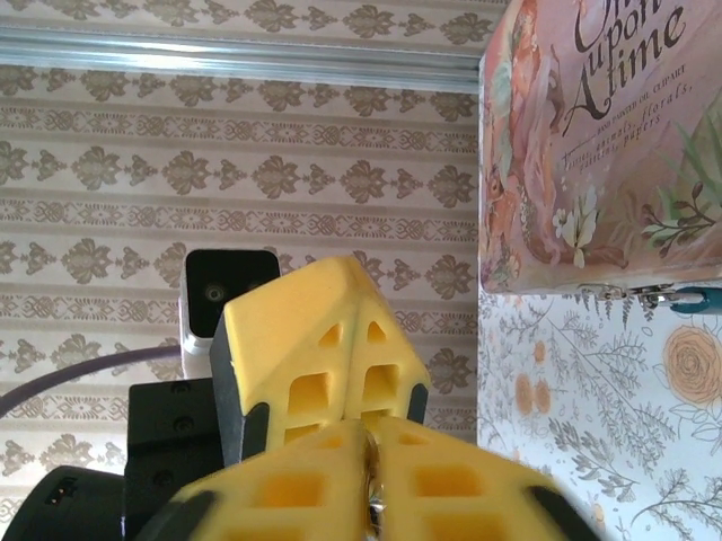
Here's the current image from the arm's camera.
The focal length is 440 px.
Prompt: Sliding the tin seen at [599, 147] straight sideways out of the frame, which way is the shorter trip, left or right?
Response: Right.

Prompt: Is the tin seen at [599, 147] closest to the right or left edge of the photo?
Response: Right.

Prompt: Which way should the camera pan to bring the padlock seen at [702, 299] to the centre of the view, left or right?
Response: Right.

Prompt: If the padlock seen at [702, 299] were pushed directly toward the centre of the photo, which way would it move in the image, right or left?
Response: Left.

